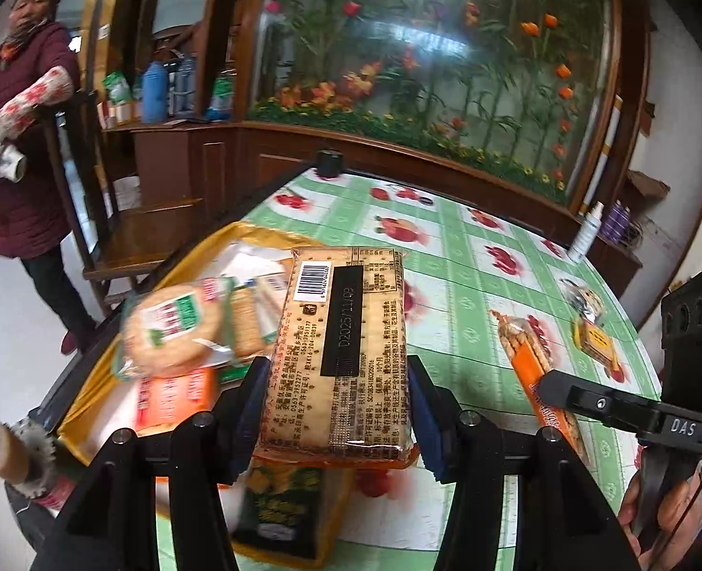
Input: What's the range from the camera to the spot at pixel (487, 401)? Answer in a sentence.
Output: I'd say 0.240 m.
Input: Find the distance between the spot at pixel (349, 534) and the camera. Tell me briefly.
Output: About 0.136 m from the camera.
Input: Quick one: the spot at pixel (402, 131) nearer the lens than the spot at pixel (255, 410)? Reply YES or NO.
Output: NO.
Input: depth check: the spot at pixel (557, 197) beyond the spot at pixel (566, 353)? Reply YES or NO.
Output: YES.
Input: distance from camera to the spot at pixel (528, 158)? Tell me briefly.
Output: 1.152 m, roughly.
